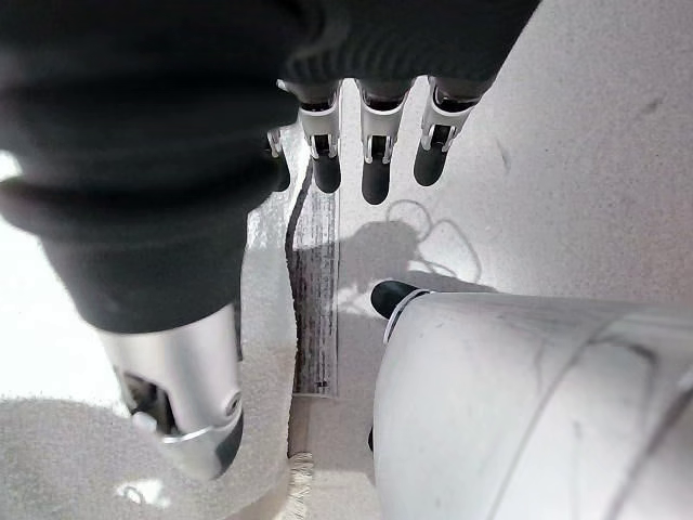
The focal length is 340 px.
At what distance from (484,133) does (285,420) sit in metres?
0.52

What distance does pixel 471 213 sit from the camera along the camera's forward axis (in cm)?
53.4

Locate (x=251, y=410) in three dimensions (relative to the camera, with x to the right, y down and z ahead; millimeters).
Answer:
(-97, 166, 422)

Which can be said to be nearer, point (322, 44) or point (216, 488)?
point (322, 44)

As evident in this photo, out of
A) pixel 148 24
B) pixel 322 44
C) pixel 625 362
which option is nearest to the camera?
pixel 148 24

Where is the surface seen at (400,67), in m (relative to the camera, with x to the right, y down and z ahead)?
(0.016, -0.047, 0.077)

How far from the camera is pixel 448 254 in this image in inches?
21.30

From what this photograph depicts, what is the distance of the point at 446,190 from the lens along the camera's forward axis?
53.7 centimetres

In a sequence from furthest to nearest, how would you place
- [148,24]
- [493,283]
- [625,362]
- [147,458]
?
[493,283] > [147,458] > [625,362] > [148,24]

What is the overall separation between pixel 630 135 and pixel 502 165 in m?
0.18

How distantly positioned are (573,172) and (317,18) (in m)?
0.59

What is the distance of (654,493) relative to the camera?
0.09 m

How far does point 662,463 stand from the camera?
0.302 ft

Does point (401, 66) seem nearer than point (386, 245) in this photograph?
Yes

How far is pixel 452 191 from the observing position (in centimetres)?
53.6

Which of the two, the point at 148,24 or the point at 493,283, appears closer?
the point at 148,24

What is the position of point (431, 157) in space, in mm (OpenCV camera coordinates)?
(49, -57, 165)

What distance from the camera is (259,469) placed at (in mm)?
445

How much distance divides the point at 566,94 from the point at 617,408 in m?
0.57

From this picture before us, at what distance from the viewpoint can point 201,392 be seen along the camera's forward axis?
3.17 inches

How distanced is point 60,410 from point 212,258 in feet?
1.20

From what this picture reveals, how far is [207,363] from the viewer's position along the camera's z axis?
0.08 m
